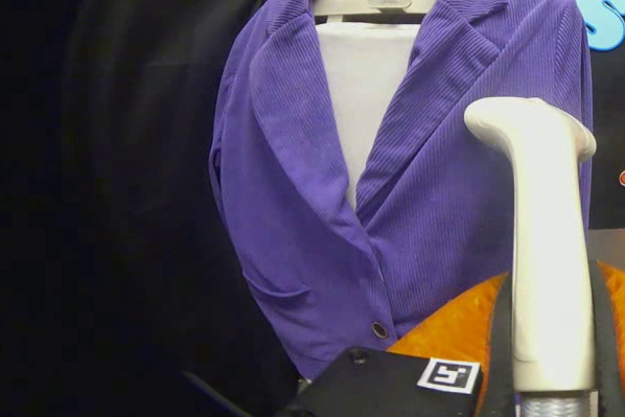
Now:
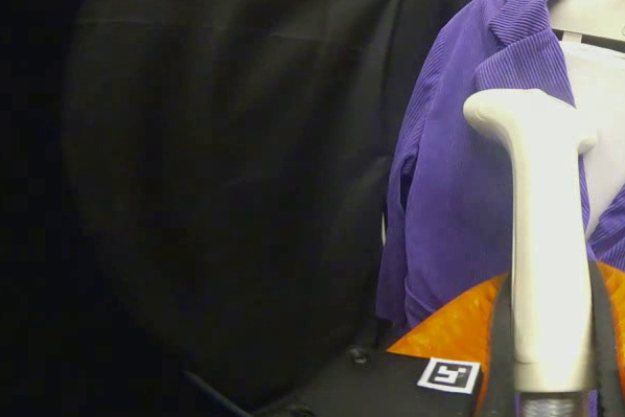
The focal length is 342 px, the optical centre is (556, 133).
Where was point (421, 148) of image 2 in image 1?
[223, 142]
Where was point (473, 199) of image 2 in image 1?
[264, 180]
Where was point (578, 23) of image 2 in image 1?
[341, 5]
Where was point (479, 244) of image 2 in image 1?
[278, 223]
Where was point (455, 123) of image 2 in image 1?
[247, 117]
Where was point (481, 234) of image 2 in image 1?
[276, 213]
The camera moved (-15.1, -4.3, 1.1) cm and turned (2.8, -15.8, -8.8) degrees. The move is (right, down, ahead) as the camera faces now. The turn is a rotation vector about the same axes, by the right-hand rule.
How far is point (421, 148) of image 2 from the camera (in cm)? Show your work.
In image 1: (223, 142)
Lens distortion: too large to triangulate
Depth ≈ 32.3 cm
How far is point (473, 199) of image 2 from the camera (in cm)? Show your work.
In image 1: (264, 180)
Lens distortion: too large to triangulate
Depth ≈ 32.0 cm
